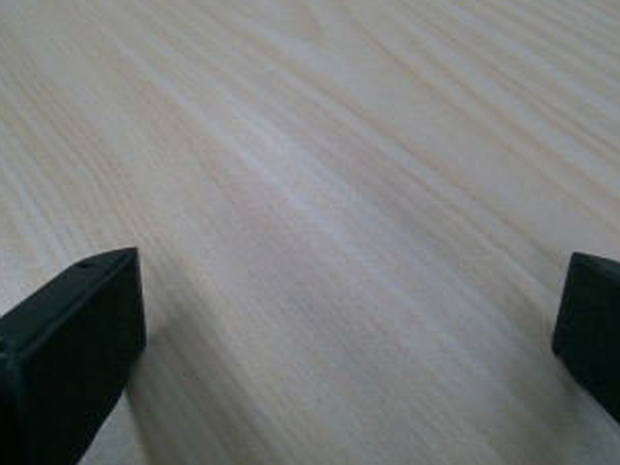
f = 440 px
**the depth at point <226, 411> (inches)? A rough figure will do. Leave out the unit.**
4

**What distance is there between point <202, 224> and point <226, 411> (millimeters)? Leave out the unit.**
45

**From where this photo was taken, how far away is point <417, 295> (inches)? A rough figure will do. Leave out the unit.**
4

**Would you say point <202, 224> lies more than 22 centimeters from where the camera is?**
No.

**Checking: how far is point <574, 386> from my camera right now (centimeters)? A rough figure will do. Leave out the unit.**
9

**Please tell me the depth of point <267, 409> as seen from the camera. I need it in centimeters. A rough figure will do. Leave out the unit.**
9

